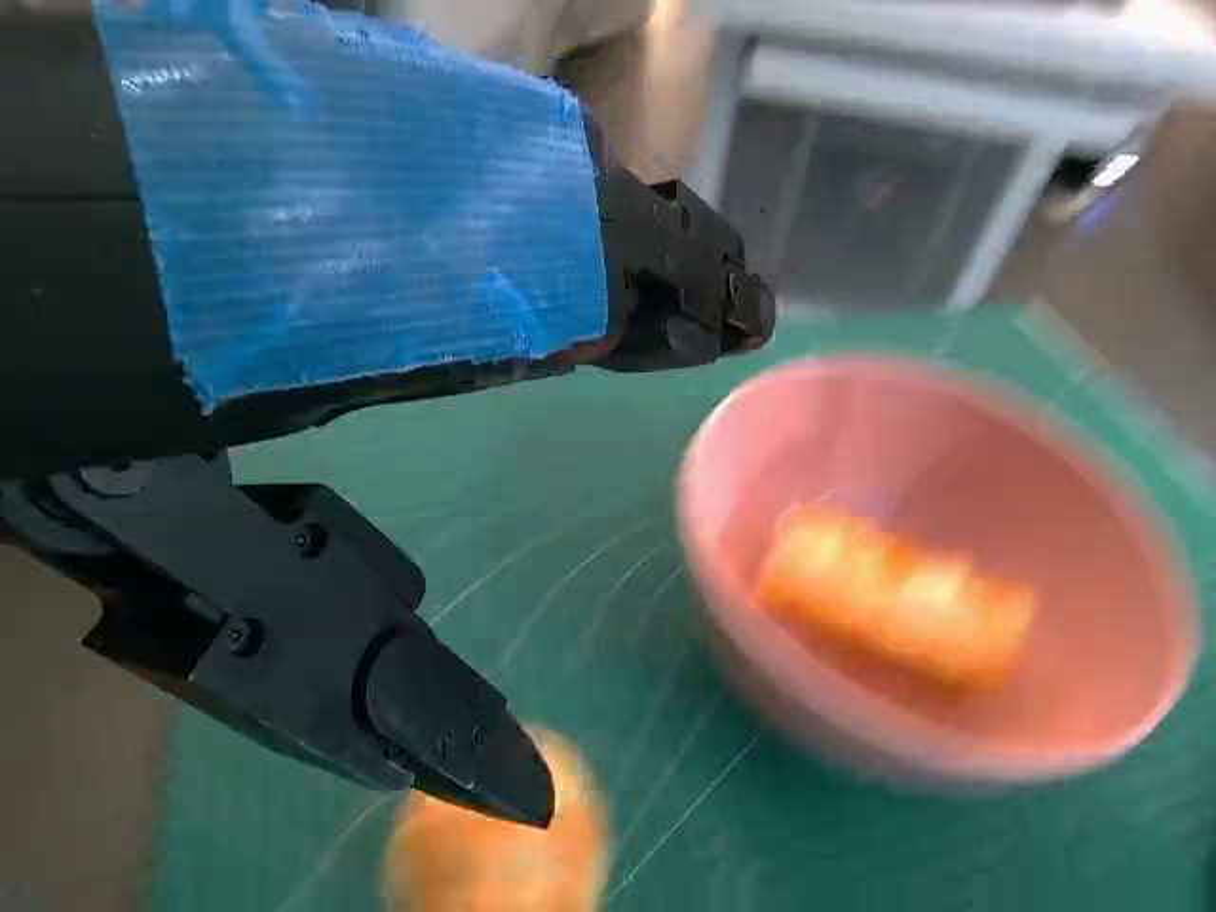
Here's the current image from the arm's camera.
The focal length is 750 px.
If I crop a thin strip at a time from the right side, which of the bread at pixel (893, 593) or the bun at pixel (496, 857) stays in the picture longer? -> the bun
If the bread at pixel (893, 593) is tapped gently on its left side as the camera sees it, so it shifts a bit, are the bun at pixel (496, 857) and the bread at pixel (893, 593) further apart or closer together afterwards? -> further apart
